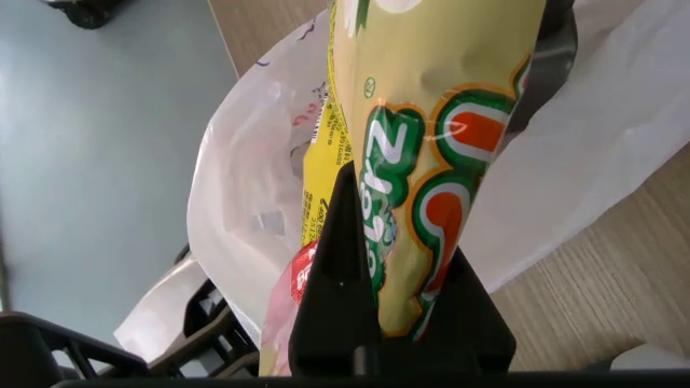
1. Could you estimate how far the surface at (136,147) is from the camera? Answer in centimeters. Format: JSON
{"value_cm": 131.3}
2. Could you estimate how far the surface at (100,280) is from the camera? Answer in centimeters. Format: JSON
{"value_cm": 126.4}
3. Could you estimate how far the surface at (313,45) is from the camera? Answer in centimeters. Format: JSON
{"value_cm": 22.0}
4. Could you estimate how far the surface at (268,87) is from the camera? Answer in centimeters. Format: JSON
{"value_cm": 21.2}
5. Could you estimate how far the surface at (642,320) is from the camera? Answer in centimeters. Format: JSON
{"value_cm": 21.4}
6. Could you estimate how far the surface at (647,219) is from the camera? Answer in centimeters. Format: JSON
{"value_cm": 21.9}
